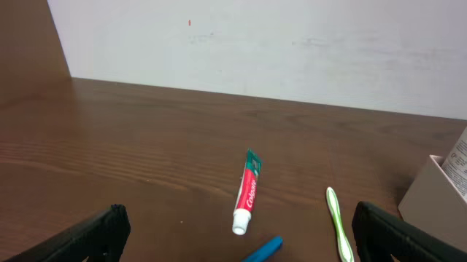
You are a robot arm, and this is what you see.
Relative to where the hand is now, is the toothpaste tube at [246, 192] left or right?
right
Compute the lateral displacement of the box at [433, 204] from the center of the fingertips. Roughly is fine. Say it as you would aloud.
two hundred twelve millimetres right
Advance the TCP 200 millimetres along its approach direction: would it remain short of the box at [433, 204]? Yes or no?
no
